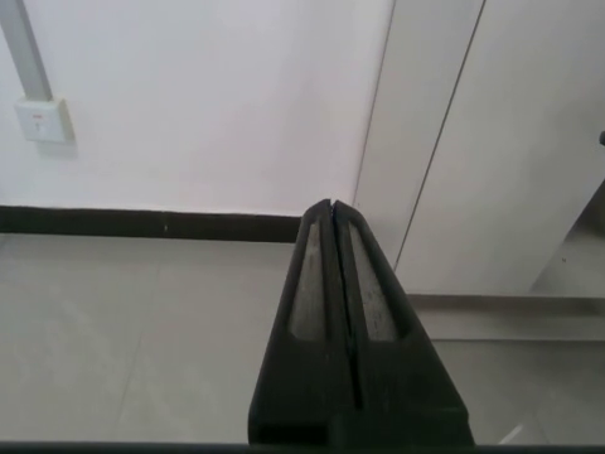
Question: Give me the range from the camera to pixel x=538, y=323.
Answer: 77.2 centimeters

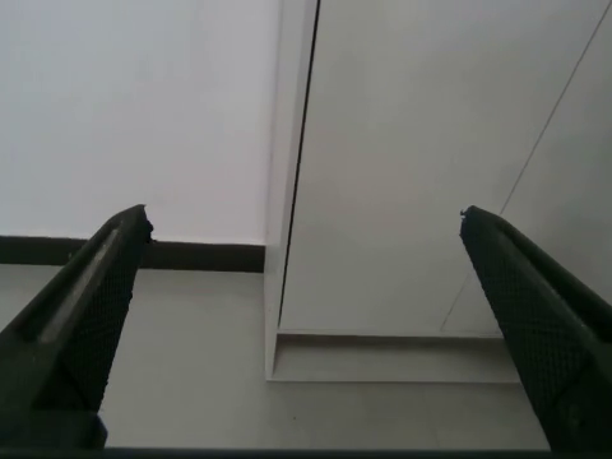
Question: Give me the range from the camera to pixel x=532, y=174.
Answer: 44.0 centimeters

